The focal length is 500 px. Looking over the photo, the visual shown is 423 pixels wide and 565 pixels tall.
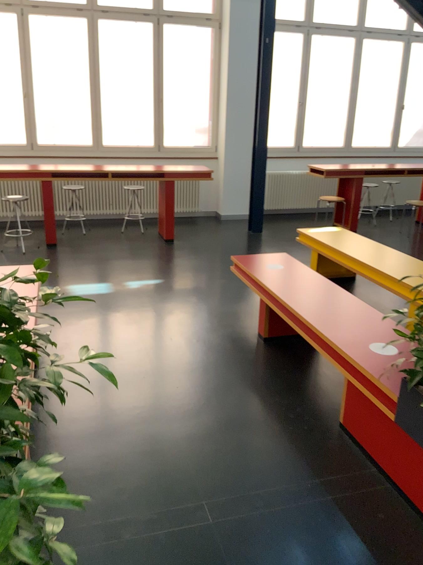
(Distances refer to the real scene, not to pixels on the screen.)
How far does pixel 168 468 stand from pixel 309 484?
645 millimetres

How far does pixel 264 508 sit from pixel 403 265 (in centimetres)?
248

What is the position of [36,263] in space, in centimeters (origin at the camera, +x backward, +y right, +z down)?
(-150, -52, -6)

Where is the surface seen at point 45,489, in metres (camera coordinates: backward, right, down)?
(-0.99, -0.32, 0.40)

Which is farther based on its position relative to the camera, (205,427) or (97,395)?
(97,395)

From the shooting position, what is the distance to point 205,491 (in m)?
2.21

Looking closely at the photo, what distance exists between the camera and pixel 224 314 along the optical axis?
13.4 ft

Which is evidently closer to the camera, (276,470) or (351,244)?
(276,470)

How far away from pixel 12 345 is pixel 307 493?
63.1 inches

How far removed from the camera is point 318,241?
4763mm

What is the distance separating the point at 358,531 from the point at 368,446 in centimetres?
48

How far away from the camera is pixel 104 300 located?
4238 mm

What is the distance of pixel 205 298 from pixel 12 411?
134 inches

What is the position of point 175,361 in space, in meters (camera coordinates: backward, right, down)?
(-3.31, -0.24, 0.52)

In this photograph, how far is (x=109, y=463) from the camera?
7.73 feet

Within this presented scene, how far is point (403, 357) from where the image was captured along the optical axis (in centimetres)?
208

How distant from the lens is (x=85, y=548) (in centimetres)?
190

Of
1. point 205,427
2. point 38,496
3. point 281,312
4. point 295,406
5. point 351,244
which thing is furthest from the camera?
point 351,244

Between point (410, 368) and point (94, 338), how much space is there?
91.0 inches

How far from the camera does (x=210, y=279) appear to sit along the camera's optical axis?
16.0 ft

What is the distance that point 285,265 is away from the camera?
3.88 metres

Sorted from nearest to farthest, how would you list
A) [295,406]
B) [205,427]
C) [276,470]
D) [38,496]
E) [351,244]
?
[38,496] → [276,470] → [205,427] → [295,406] → [351,244]
